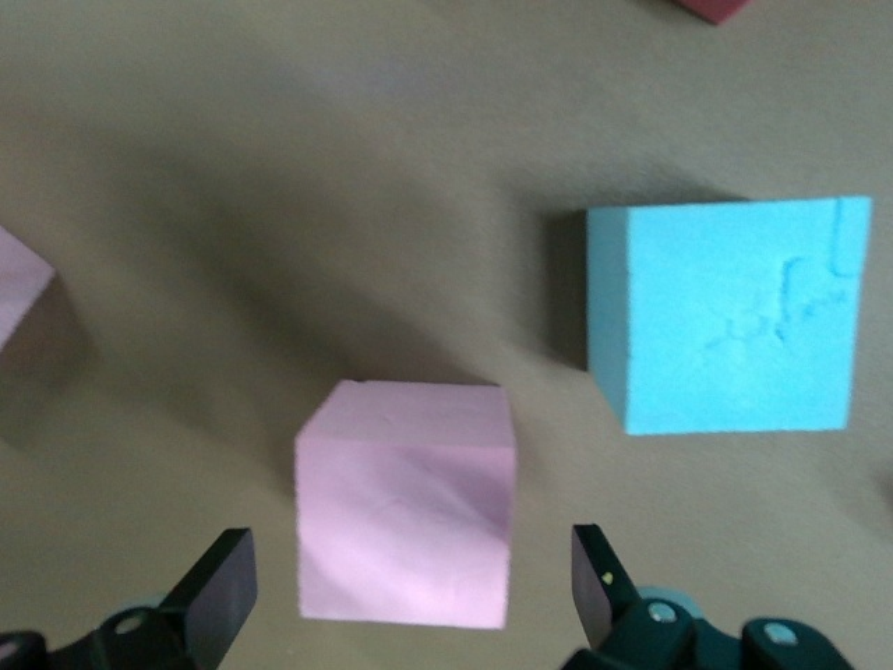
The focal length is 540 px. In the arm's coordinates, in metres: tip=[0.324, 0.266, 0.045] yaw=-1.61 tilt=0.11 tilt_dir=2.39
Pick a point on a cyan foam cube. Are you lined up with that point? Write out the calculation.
Cyan foam cube: at (723, 303)
Spot straight below the gripper: (414, 533)
Gap right in the picture ≈ 0.082 m
Gap up in the picture ≈ 0.071 m
Picture right, in the arm's axes = (cos(yaw), sin(yaw)) = (cos(-1.61), sin(-1.61)) = (-0.039, -0.999)
Picture up, in the arm's axes = (-sin(yaw), cos(yaw)) = (0.999, -0.039)
Move = gap right × picture right + gap up × picture up = 0.082 × (-0.039, -0.999) + 0.071 × (0.999, -0.039) = (0.068, -0.085) m
Target = tip + move = (0.324, 0.266) + (0.068, -0.085) = (0.392, 0.181) m
Length of the move = √(0.068² + (-0.085)²) = 0.109 m
Lined up (within 0.02 m)? 0.109 ≥ 0.02, so no
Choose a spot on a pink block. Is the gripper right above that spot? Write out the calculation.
Pink block: at (408, 464)
Spot straight below the gripper: (414, 533)
Gap right in the picture ≈ 0.000 m
Gap up in the picture ≈ 0.026 m
Picture right, in the arm's axes = (cos(yaw), sin(yaw)) = (cos(-1.61), sin(-1.61)) = (-0.039, -0.999)
Picture up, in the arm's axes = (-sin(yaw), cos(yaw)) = (0.999, -0.039)
Move = gap right × picture right + gap up × picture up = 0.000 × (-0.039, -0.999) + 0.026 × (0.999, -0.039) = (0.026, -0.001) m
Target = tip + move = (0.324, 0.266) + (0.026, -0.001) = (0.350, 0.265) m
Length of the move = √(0.026² + (-0.001)²) = 0.026 m
Lined up (within 0.02 m)? 0.026 ≥ 0.02, so no
